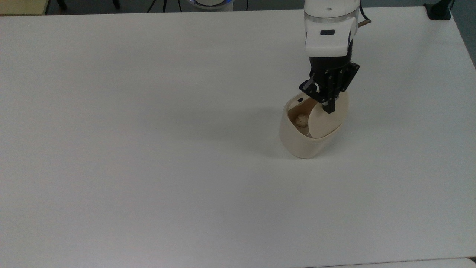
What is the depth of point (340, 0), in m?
0.500
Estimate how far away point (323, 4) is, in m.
0.508
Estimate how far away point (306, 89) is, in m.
0.622
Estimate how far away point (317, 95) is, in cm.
63.9
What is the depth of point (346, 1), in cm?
50.3
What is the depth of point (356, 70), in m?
0.651
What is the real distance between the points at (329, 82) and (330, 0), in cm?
16.4
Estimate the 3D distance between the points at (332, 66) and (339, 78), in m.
0.060
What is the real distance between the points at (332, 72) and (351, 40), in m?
0.072
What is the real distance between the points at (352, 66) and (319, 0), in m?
0.187
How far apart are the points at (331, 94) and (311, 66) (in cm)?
8.9
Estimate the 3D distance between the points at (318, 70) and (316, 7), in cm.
12.2
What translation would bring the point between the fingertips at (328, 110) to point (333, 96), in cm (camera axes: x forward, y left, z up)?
-3.5, 0.1, 2.4
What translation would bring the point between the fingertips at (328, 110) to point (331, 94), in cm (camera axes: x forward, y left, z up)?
-3.6, 0.3, 3.0
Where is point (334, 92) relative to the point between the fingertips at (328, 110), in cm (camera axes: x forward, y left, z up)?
-4.4, 0.0, 3.3
